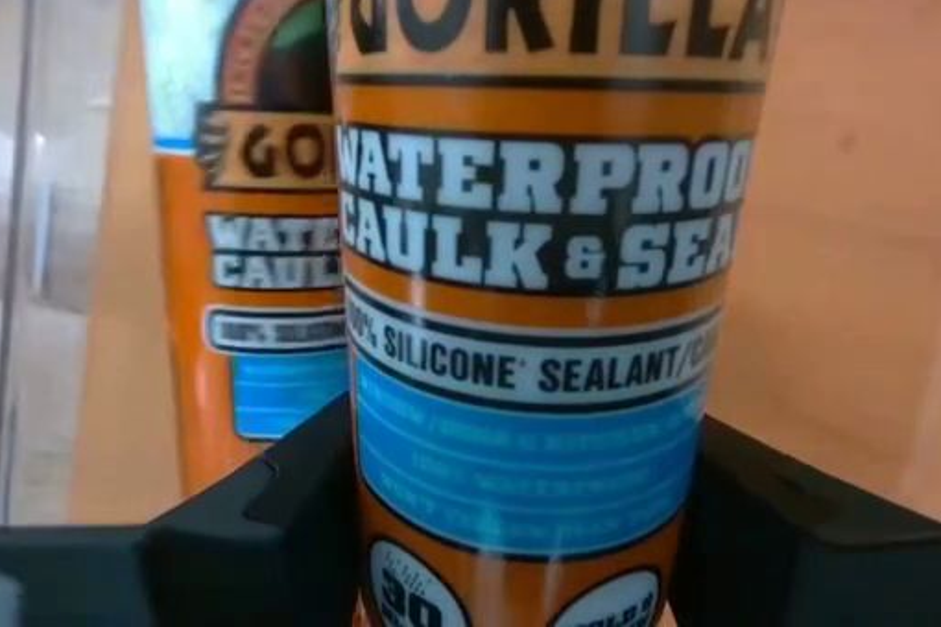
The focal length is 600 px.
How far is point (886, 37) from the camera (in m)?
0.129
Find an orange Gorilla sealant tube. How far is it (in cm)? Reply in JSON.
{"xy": [548, 83], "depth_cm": 5.1}
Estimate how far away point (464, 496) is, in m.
0.064
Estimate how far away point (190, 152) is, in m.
0.088
